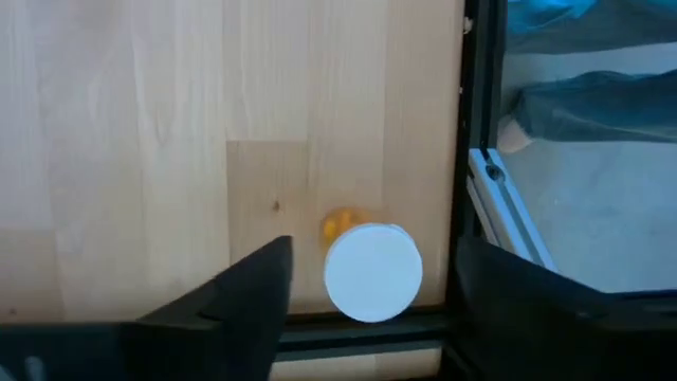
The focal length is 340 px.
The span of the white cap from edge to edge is 44 millimetres.
